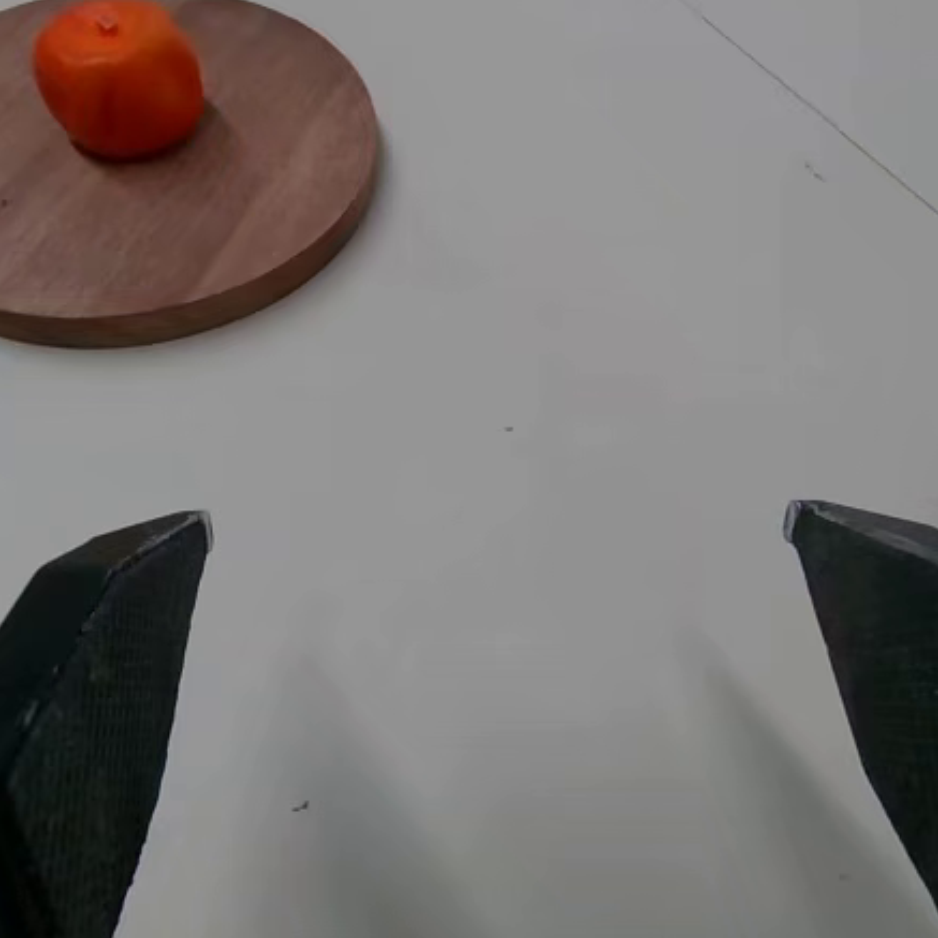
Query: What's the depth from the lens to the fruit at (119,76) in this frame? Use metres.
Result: Around 0.204 m.
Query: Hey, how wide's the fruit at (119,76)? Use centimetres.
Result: Approximately 3.9 cm.
